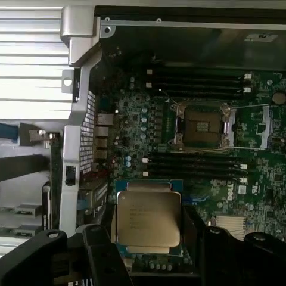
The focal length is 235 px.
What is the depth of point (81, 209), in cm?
25.5
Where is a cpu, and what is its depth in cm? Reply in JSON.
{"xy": [148, 219], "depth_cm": 14.5}
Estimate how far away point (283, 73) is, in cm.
36.5
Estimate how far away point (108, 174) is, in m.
0.38
